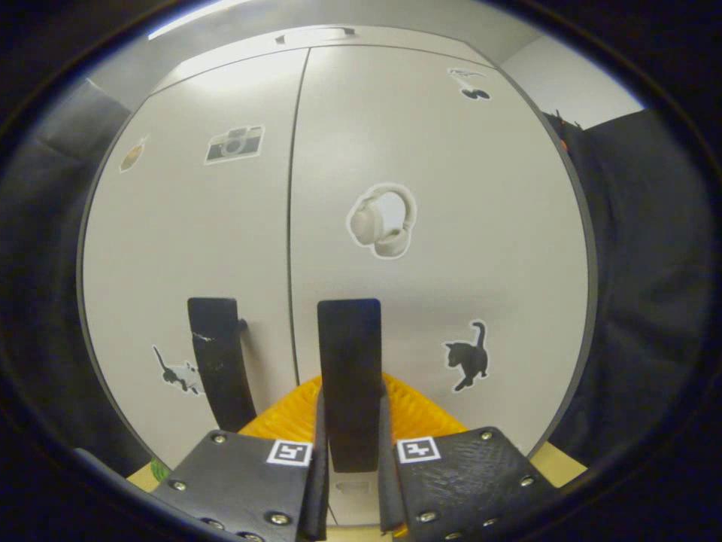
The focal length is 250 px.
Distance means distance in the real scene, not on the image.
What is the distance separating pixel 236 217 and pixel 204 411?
184 millimetres

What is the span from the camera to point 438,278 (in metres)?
0.150

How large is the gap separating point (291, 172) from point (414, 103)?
12.6cm

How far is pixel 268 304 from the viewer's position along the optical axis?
144mm

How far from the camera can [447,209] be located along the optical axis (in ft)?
0.496

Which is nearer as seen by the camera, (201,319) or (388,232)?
(201,319)

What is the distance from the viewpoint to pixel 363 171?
5.91 inches

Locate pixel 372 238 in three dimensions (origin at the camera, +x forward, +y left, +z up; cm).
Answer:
(14.9, -0.7, 2.3)

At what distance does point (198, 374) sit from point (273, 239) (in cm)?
13.5

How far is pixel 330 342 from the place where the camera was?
0.108m

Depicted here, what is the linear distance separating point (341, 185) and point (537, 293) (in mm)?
174

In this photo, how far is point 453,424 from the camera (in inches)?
3.10

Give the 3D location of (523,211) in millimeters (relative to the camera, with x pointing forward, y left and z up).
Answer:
(153, -129, 54)

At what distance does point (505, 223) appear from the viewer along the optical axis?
153mm

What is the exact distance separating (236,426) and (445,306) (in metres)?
0.163

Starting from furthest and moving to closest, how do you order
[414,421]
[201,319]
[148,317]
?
1. [148,317]
2. [201,319]
3. [414,421]

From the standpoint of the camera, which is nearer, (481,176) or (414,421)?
(414,421)

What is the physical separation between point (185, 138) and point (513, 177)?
0.935ft

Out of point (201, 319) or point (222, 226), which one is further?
point (222, 226)

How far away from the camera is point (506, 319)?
152mm

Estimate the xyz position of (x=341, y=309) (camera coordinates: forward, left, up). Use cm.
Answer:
(11.0, 0.9, -2.0)

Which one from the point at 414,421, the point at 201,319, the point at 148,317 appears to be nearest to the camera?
the point at 414,421

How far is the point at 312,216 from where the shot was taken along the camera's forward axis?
147 millimetres
